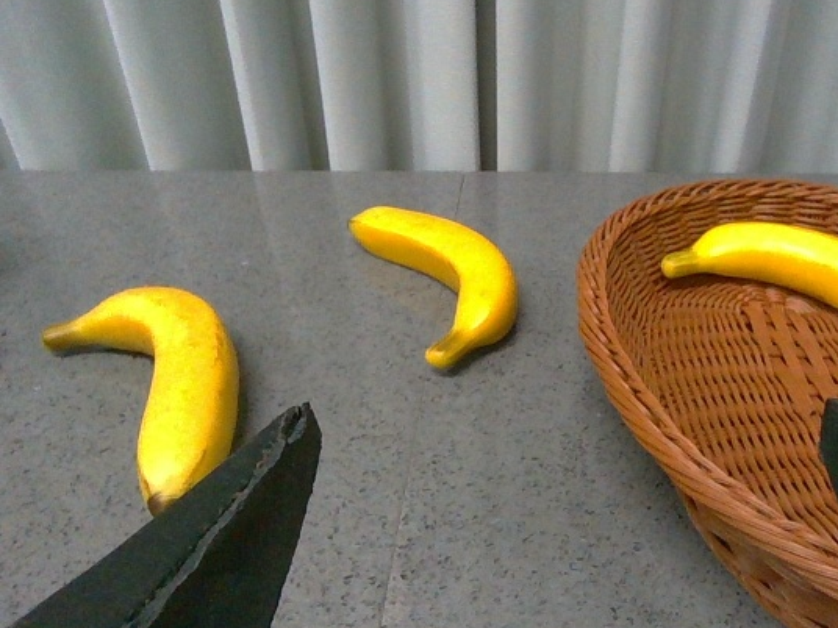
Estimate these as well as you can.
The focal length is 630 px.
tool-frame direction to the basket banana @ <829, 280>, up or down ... Down.
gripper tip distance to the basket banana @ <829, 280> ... 34 cm.
